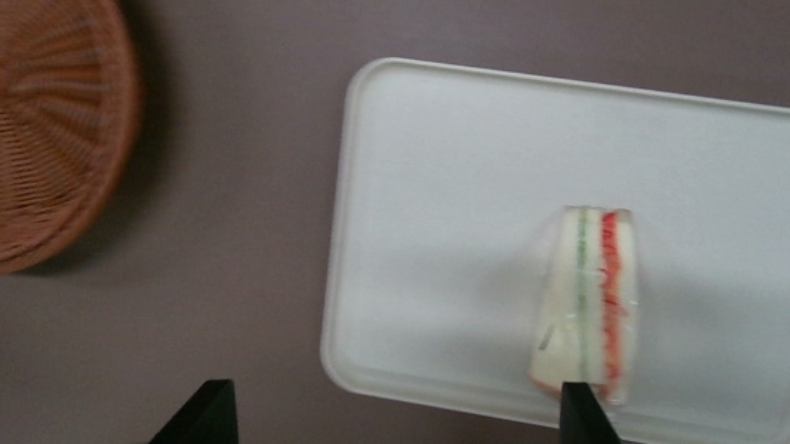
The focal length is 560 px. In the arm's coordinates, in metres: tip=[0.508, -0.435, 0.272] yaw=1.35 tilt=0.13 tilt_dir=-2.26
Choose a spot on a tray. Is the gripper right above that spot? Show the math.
Tray: at (442, 219)
Going straight down, the gripper lands at: (465, 241)
Gap right in the image ≈ -0.018 m
Gap up in the image ≈ 0.016 m
Image right, in the arm's axes = (cos(yaw), sin(yaw)) = (cos(1.35), sin(1.35)) = (0.219, 0.976)
Image up, in the arm's axes = (-sin(yaw), cos(yaw)) = (-0.976, 0.219)
Move = gap right × image right + gap up × image up = -0.018 × (0.219, 0.976) + 0.016 × (-0.976, 0.219) = (-0.020, -0.014) m
Target = tip + move = (0.508, -0.435) + (-0.020, -0.014) = (0.488, -0.449) m
Length of the move = √((-0.020)² + (-0.014)²) = 0.024 m
Lined up (within 0.02 m)? 0.024 ≥ 0.02, so no
